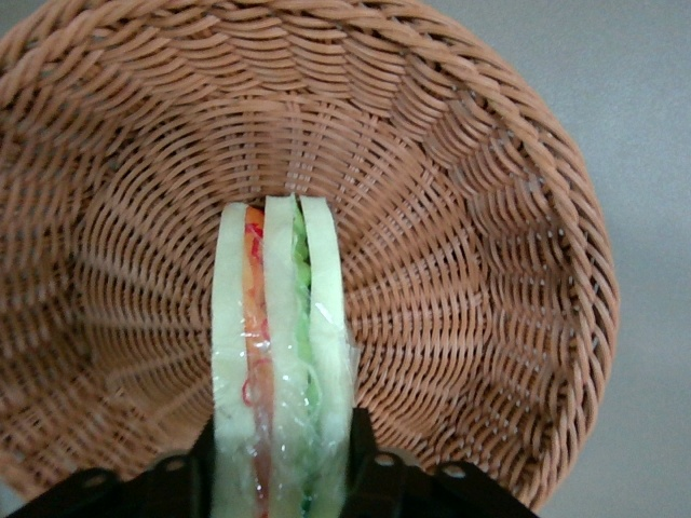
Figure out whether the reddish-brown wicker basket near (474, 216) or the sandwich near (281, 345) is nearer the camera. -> the sandwich
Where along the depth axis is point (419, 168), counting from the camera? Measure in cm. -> 19.4 cm
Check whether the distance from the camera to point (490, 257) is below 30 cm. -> yes
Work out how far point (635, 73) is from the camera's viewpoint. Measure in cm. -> 18.5 cm
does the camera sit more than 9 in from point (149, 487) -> no
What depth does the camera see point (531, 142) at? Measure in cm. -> 14.8 cm
